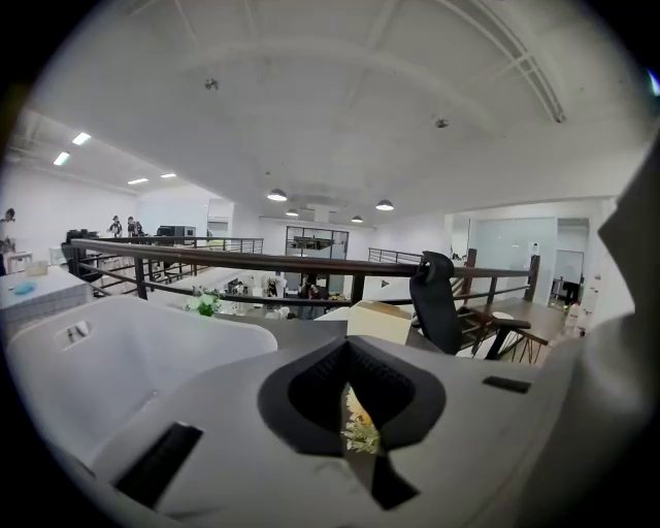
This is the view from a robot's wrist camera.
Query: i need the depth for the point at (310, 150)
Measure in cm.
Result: 304
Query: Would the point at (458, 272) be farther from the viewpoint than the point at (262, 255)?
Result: Yep.
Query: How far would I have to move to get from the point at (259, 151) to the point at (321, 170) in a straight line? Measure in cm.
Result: 164
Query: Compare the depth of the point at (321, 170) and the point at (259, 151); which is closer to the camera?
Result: point at (259, 151)
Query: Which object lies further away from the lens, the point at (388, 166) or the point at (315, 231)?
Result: point at (315, 231)
